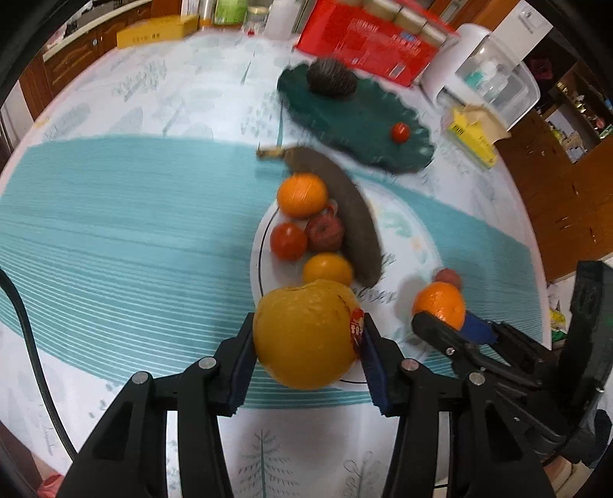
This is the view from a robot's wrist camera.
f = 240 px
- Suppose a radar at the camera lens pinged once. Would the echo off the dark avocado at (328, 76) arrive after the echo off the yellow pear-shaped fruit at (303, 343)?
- Yes
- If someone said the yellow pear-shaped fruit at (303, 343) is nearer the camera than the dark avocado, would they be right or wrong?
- Right
